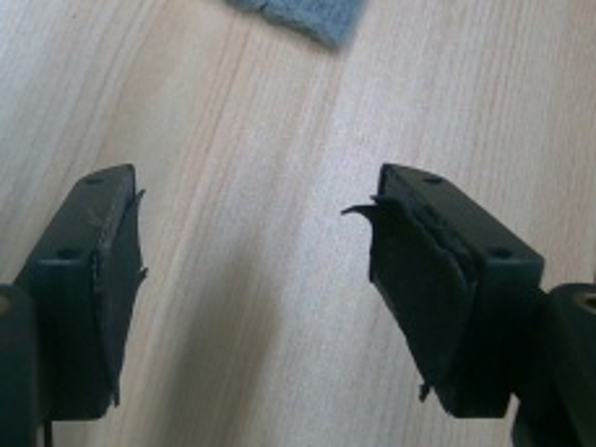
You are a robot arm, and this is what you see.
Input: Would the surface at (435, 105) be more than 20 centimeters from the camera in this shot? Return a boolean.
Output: false
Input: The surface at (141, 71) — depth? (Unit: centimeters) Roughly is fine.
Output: about 14 centimeters
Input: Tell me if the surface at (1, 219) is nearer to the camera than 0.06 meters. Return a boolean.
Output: false
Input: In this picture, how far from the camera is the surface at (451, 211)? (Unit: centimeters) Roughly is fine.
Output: about 9 centimeters
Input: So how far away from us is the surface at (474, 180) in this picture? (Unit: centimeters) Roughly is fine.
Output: about 16 centimeters
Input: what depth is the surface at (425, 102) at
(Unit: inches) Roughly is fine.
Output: about 6 inches
